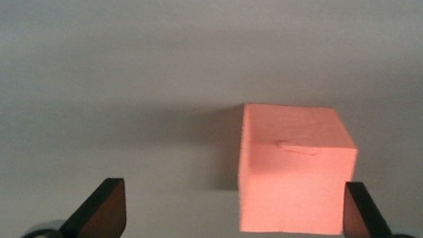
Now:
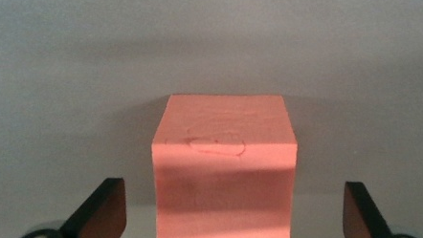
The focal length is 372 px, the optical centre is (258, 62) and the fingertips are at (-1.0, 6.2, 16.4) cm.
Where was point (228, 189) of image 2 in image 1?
[302, 180]
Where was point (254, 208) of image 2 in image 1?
[319, 196]
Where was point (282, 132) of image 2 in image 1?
[343, 139]
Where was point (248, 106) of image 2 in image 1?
[310, 116]
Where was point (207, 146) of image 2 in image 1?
[290, 147]
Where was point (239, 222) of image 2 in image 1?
[307, 206]
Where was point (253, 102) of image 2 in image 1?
[313, 113]
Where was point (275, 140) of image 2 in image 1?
[339, 144]
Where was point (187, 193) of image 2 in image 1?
[271, 182]
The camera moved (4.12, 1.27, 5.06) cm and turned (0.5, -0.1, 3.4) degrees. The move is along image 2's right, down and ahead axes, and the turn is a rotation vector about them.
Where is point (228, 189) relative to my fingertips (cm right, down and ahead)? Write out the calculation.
Match in image 1: (302, 180)
Lens distortion: small
Corrected for the turn = (302, 180) rotated by (-0.5, 0.1, -3.4) degrees = (310, 181)
Disparity in x = 310 - 228 = 82 px
Pixels from centre = 310 - 258 = 52 px
Depth = (focal length * move right - pixels from centre * move ahead) / disparity = (372 * 4.12 - 52 * 5.06) / 82 = (1532.64 - 263.12) / 82 = 1269.52 / 82 = 15.5 cm
Right of the camera = (x - centre x) * depth / focal length = (228 - 258) * 15.5 / 372 = -1.2 cm
Down from the camera = (y - centre y) * depth / focal length = (189 - 62) * 15.5 / 372 = 5.3 cm
Offset = (right, down, depth) - fingertips = (-1.2, 5.3, 15.5) - (-1.0, 6.2, 16.4) = (-0.2, -0.9, -0.9) cm
Would the fingertips close on that exact spot? yes
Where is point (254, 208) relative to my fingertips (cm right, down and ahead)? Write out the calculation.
Match in image 1: (319, 196)
Lens distortion: small
Corrected for the turn = (319, 196) rotated by (-0.5, 0.1, -3.4) degrees = (328, 196)
Disparity in x = 328 - 254 = 74 px
Pixels from centre = 328 - 258 = 70 px
Depth = (focal length * move right - pixels from centre * move ahead) / disparity = (372 * 4.12 - 70 * 5.06) / 74 = (1532.64 - 354.2) / 74 = 1178.44 / 74 = 15.9 cm
Right of the camera = (x - centre x) * depth / focal length = (254 - 258) * 15.9 / 372 = -0.2 cm
Down from the camera = (y - centre y) * depth / focal length = (208 - 62) * 15.9 / 372 = 6.2 cm
Offset = (right, down, depth) - fingertips = (-0.2, 6.2, 15.9) - (-1.0, 6.2, 16.4) = (0.8, 0.0, -0.5) cm
Would the fingertips close on that exact spot? yes
